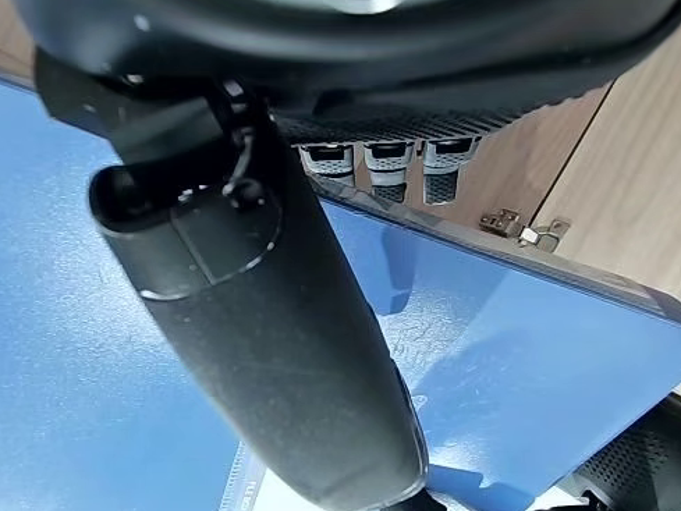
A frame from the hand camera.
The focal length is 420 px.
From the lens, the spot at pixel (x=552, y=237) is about 47.9 centimetres away.
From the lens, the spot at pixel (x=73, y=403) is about 14.6 centimetres away.
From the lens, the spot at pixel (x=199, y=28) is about 4.6 centimetres away.
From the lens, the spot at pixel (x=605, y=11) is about 4.7 centimetres away.
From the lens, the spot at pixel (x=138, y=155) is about 5.6 centimetres away.
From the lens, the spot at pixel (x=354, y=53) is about 4.8 centimetres away.
